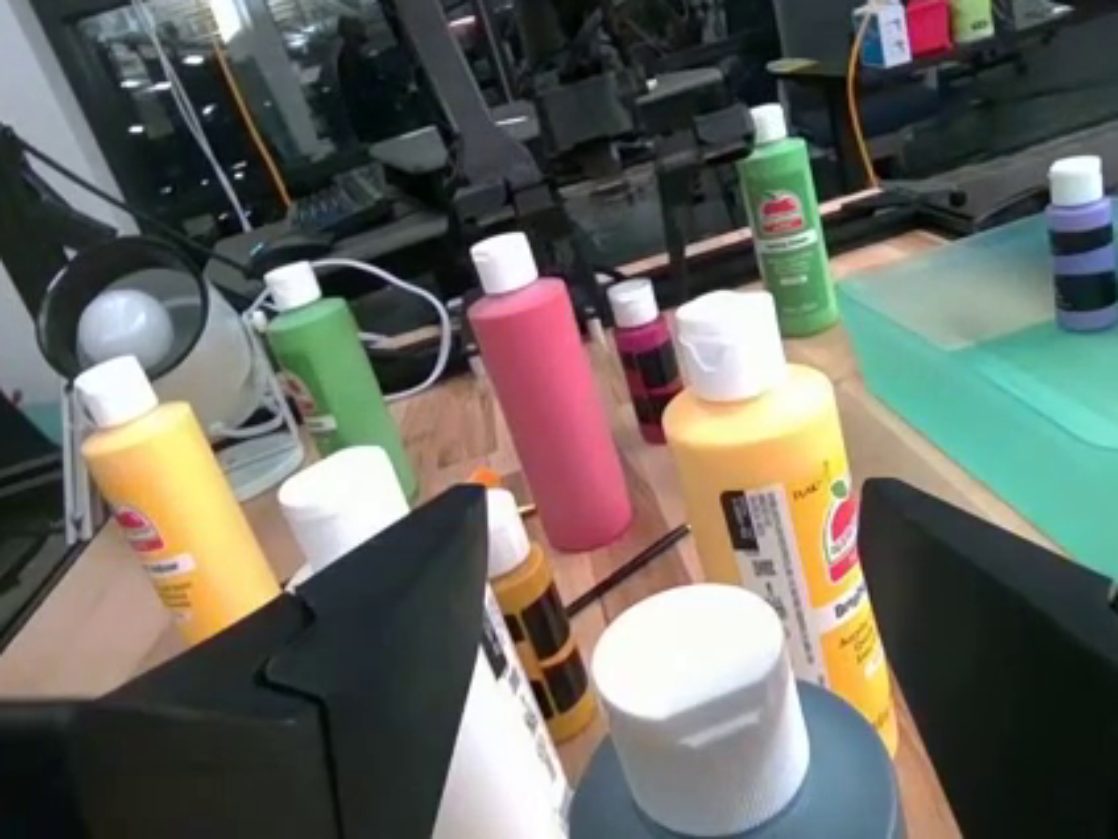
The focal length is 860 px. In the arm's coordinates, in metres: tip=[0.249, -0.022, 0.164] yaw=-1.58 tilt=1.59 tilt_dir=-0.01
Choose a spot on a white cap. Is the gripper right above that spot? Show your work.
White cap: at (692, 676)
Where the gripper would land: (749, 706)
Error right in the image ≈ -0.007 m
Error up in the image ≈ 0.005 m
Image right, in the arm's axes = (cos(yaw), sin(yaw)) = (cos(-1.58), sin(-1.58)) = (-0.009, -1.000)
Image up, in the arm's axes = (-sin(yaw), cos(yaw)) = (1.000, -0.009)
Move = error right * image right + error up * image up = -0.007 * (-0.009, -1.000) + 0.005 * (1.000, -0.009) = (0.005, 0.007) m
Target = tip + move = (0.249, -0.022) + (0.005, 0.007) = (0.254, -0.015) m
Length of the move = sqrt(0.005^2 + 0.007^2) = 0.009 m
Lined up (within 0.02 m)? 0.009 < 0.02, so yes
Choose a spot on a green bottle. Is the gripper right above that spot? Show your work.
Green bottle: at (317, 352)
Where the gripper would land: (749, 706)
Error right in the image ≈ -0.206 m
Error up in the image ≈ 0.378 m
Image right, in the arm's axes = (cos(yaw), sin(yaw)) = (cos(-1.58), sin(-1.58)) = (-0.009, -1.000)
Image up, in the arm's axes = (-sin(yaw), cos(yaw)) = (1.000, -0.009)
Move = error right * image right + error up * image up = -0.206 * (-0.009, -1.000) + 0.378 * (1.000, -0.009) = (0.380, 0.203) m
Target = tip + move = (0.249, -0.022) + (0.380, 0.203) = (0.629, 0.181) m
Length of the move = sqrt(0.380^2 + 0.203^2) = 0.431 m
Lined up (within 0.02 m)? 0.431 >= 0.02, so no
